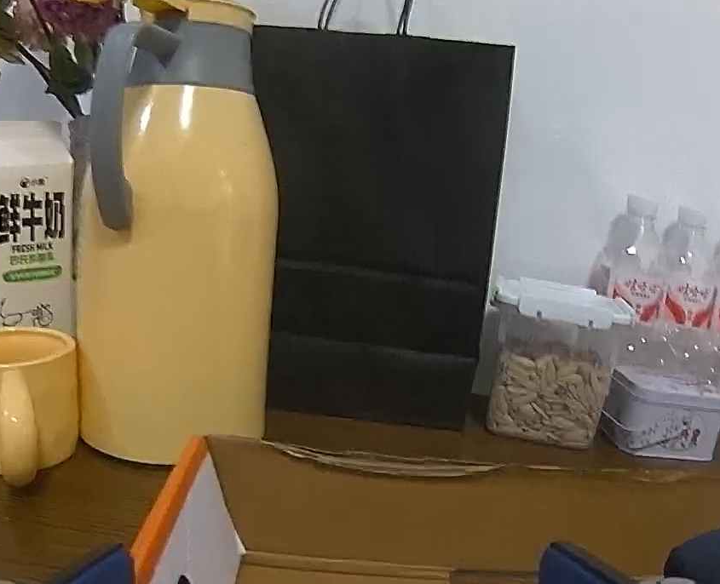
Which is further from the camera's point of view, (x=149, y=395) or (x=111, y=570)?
(x=149, y=395)

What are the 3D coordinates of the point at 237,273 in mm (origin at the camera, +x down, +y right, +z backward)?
(-13, -80, -414)

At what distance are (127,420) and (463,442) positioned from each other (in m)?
0.271

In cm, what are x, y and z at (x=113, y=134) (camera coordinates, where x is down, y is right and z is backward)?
(-9.3, -13.8, -33.7)

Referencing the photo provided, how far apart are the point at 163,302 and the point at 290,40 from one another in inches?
10.33

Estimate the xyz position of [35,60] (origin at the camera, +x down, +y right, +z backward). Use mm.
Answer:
(-213, -276, -479)

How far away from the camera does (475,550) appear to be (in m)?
0.309

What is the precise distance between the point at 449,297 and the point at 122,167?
0.286 metres

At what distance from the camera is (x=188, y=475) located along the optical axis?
254 mm

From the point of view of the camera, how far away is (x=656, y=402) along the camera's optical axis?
516 millimetres

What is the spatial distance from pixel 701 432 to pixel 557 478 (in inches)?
12.04

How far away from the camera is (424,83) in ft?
1.650

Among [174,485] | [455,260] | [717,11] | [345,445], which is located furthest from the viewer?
[717,11]

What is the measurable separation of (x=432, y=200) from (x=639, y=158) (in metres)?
0.263

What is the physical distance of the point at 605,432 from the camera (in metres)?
0.553

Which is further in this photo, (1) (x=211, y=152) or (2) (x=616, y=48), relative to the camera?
(2) (x=616, y=48)

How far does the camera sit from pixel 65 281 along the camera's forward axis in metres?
0.496

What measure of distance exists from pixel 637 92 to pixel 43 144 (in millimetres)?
572

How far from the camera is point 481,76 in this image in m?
0.493

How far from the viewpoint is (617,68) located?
0.603 metres

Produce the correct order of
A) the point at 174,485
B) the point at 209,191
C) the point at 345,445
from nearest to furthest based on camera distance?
1. the point at 174,485
2. the point at 209,191
3. the point at 345,445

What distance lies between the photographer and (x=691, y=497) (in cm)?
31.0

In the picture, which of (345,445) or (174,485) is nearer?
(174,485)
